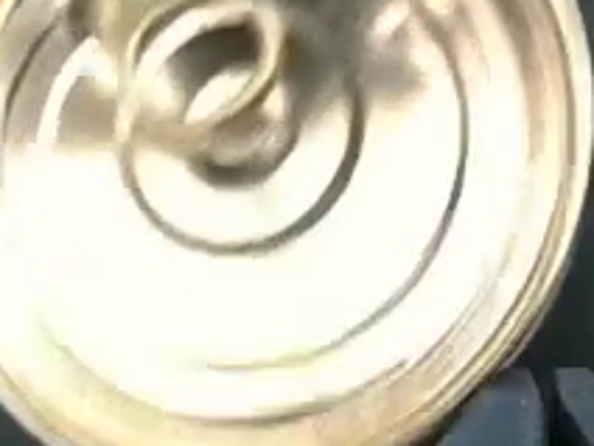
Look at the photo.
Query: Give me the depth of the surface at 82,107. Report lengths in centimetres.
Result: 13.1 centimetres
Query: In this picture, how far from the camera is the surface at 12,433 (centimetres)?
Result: 17.8 centimetres
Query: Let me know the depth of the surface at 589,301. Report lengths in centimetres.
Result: 14.4 centimetres
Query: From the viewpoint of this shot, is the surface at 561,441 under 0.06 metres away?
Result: No
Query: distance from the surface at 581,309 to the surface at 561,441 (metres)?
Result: 0.062 metres
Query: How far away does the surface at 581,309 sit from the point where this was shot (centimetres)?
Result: 14.4 centimetres
